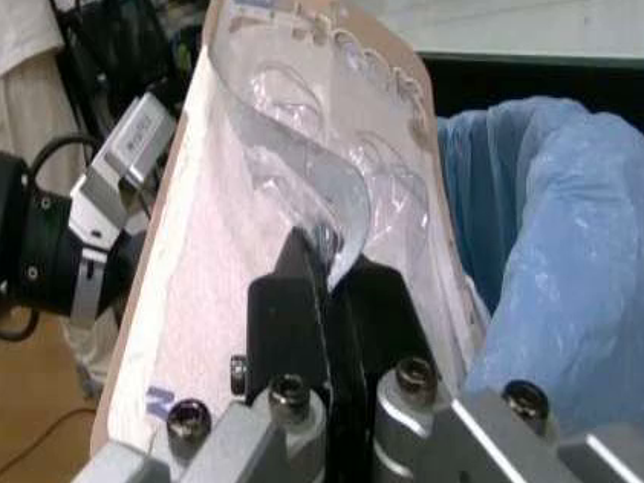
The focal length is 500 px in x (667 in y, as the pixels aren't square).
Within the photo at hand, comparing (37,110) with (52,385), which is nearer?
(37,110)

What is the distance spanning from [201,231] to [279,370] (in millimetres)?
64

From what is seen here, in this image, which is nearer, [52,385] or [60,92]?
[60,92]

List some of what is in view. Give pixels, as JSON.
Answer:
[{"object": "clear plastic package", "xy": [282, 205]}]

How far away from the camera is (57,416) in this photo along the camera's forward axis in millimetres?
1507

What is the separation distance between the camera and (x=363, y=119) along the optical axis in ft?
0.626

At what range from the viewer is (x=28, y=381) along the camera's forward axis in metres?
1.709

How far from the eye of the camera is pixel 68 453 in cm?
135.7

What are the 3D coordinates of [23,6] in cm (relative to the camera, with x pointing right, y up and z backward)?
(-68.9, 40.9, -106.9)

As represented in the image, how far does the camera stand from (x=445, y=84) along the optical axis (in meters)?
0.380

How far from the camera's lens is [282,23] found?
7.81 inches

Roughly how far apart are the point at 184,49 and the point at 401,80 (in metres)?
3.223

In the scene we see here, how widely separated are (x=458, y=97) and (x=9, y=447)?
1.630 m

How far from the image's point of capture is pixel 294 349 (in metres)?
0.102

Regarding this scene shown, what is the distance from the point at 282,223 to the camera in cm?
14.2

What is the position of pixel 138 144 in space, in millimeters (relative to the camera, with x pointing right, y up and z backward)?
(-115, 46, -299)

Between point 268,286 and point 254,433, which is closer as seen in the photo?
point 254,433

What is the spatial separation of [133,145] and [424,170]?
18.8cm
